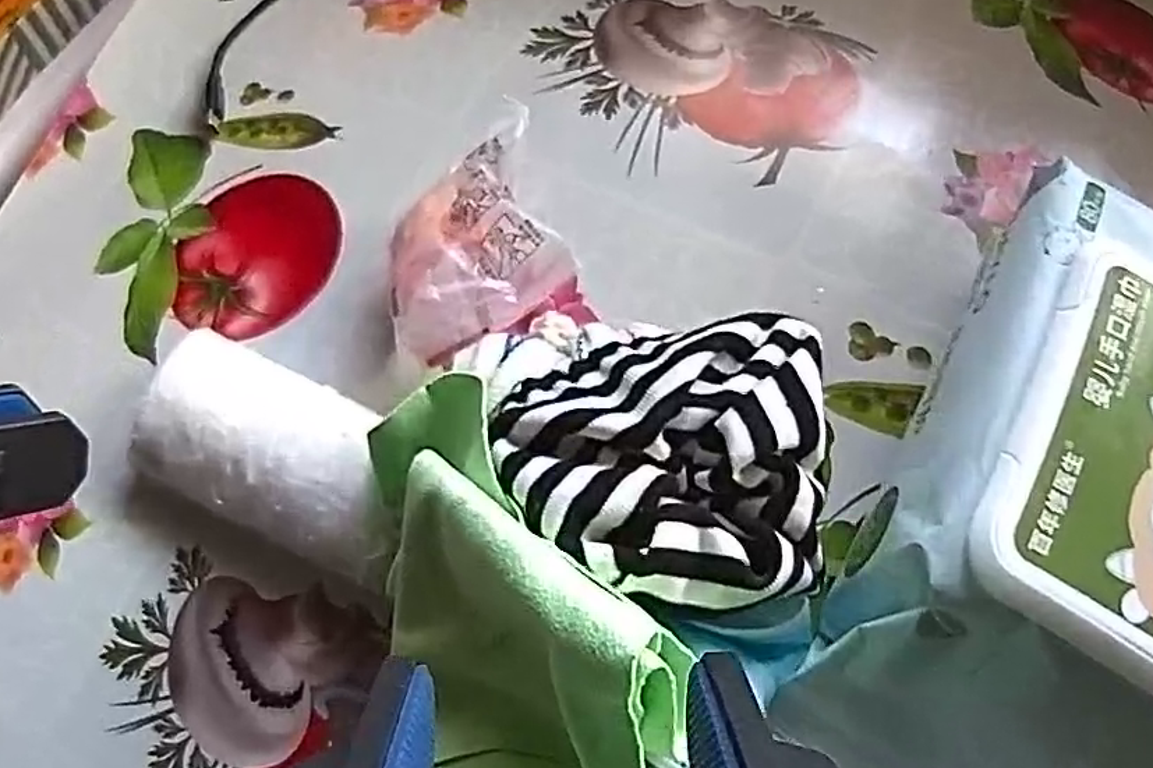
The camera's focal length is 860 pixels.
10 cm wide hole, the striped cloth @ (667,463) pass or not
yes
Depth to the striped cloth @ (667,463), please. Reply in plain English.
About 16.9 cm from the camera.
